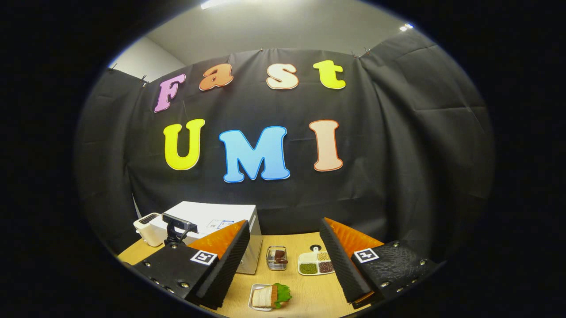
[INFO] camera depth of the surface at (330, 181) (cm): 69.6
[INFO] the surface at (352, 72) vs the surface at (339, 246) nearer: surface at (339, 246)
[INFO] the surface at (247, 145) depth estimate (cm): 66.7
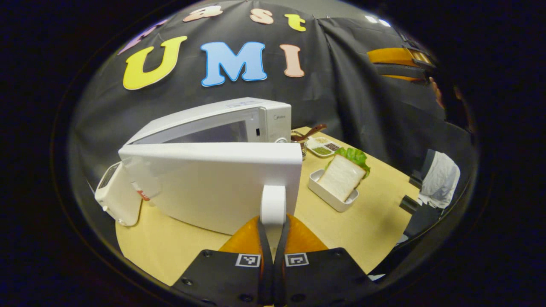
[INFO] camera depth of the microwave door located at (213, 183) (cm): 14.9
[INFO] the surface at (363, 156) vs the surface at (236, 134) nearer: surface at (363, 156)
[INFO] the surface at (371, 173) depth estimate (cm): 46.2
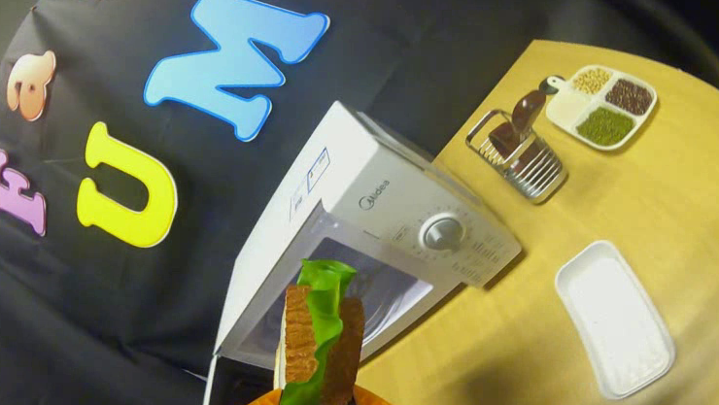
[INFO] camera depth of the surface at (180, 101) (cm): 50.7
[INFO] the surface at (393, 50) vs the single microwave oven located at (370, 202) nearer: single microwave oven located at (370, 202)
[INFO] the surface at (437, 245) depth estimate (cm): 29.7
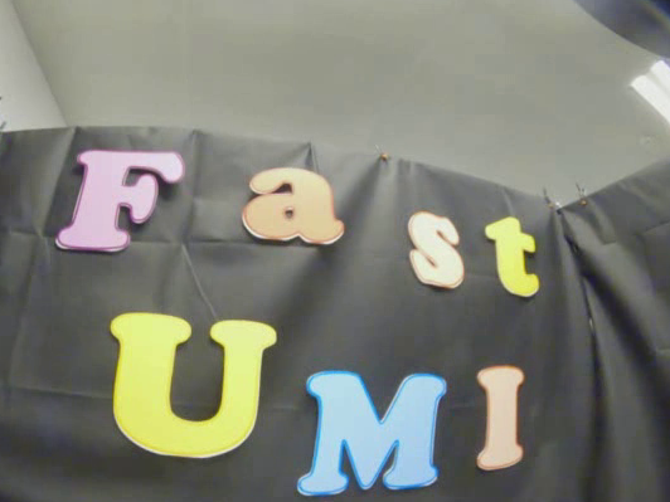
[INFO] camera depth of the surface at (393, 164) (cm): 131.2
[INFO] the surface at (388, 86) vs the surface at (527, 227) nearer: surface at (527, 227)
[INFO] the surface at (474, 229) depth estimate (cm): 127.0
